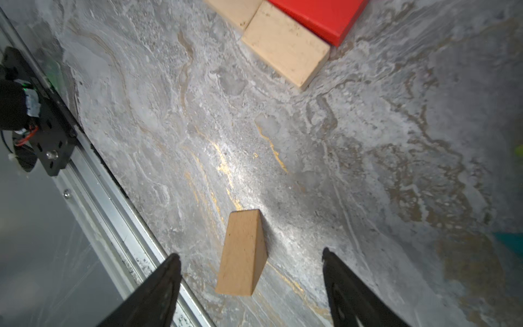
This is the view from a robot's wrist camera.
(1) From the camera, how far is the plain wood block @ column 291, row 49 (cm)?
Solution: approx. 13 cm
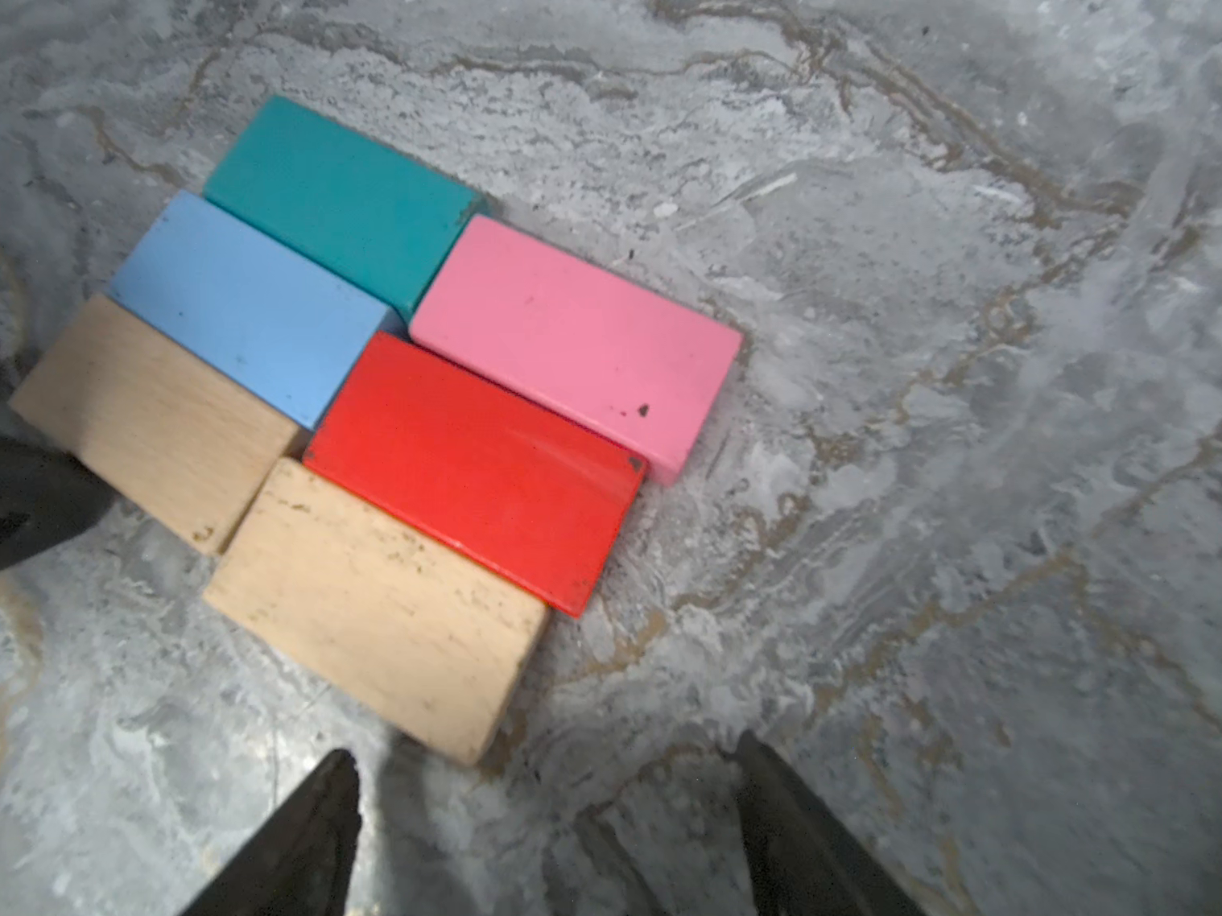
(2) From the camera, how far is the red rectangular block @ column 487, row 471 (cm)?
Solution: approx. 10 cm
